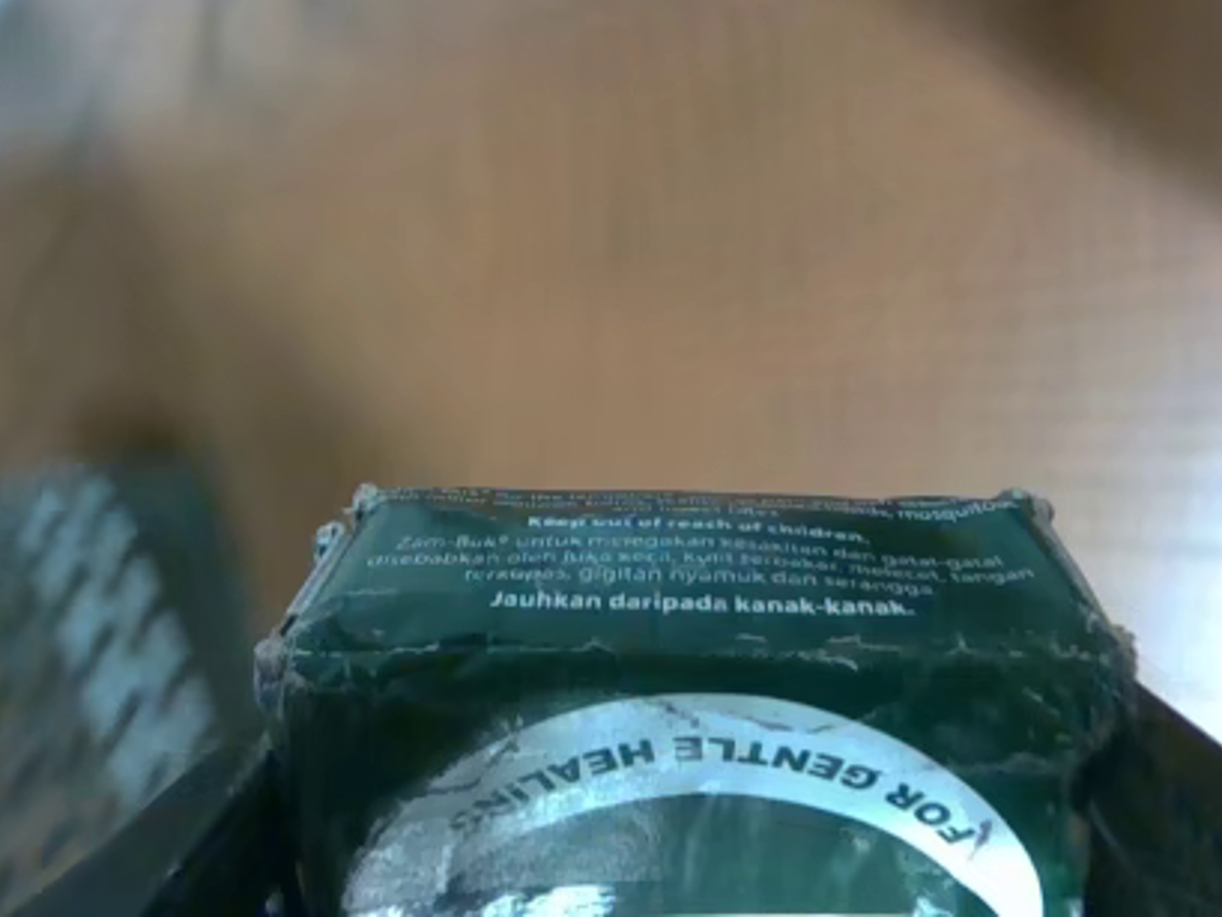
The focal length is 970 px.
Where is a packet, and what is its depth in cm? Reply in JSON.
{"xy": [640, 703], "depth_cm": 6.6}
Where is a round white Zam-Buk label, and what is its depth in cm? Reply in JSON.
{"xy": [694, 742], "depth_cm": 6.6}
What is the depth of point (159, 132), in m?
0.394
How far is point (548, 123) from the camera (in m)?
0.246
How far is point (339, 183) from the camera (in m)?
0.318
